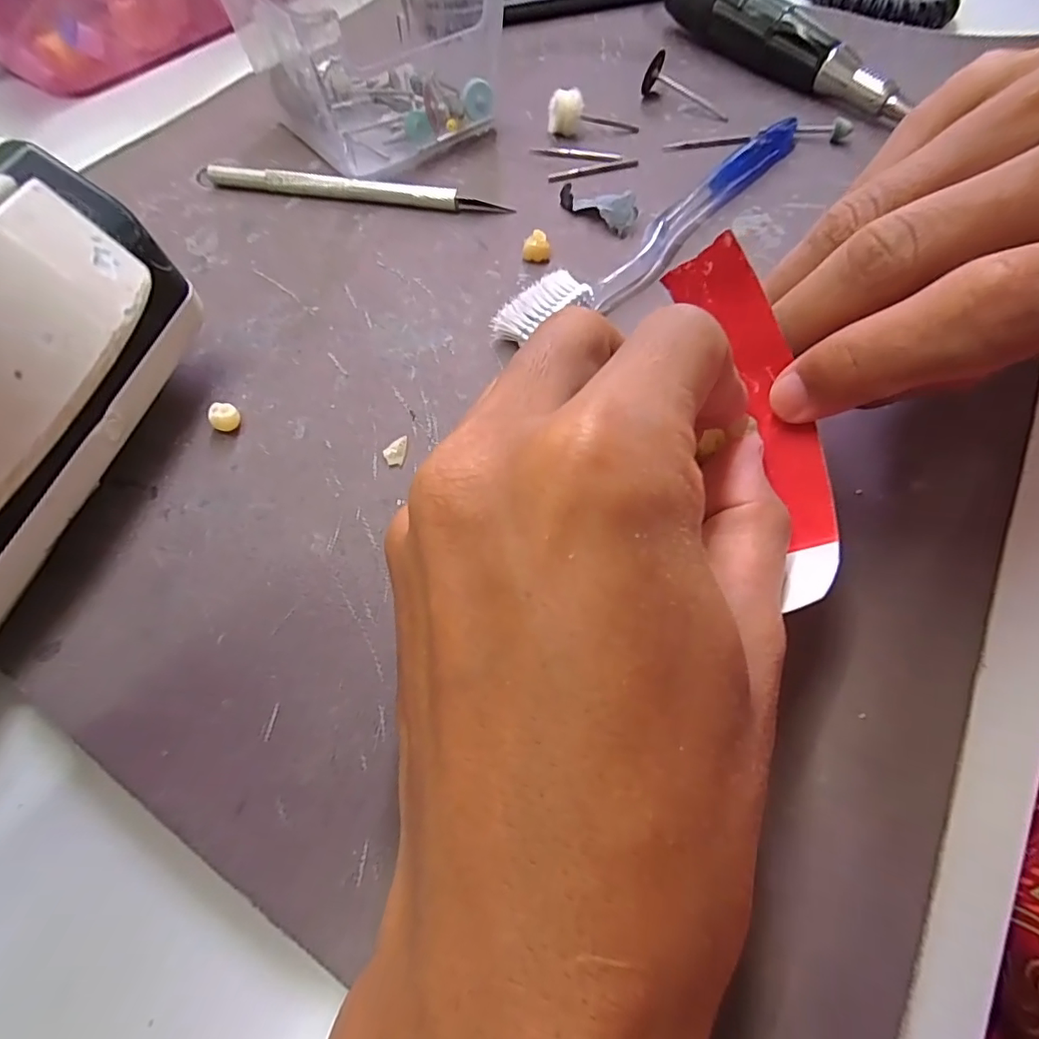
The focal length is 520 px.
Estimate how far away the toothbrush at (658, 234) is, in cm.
21.2
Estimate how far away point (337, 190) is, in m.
0.225
